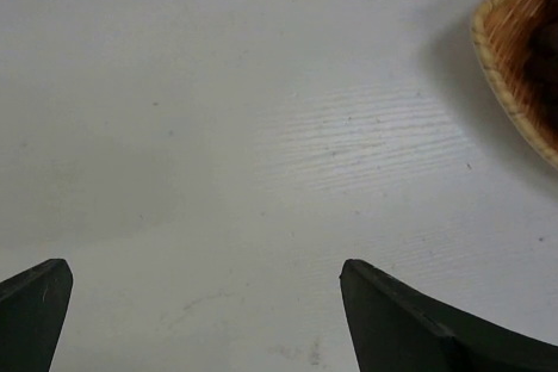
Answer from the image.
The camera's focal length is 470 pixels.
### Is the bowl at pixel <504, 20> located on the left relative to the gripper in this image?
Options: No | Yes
No

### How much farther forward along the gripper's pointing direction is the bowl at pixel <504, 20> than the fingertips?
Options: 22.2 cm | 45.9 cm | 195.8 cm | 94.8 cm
22.2 cm

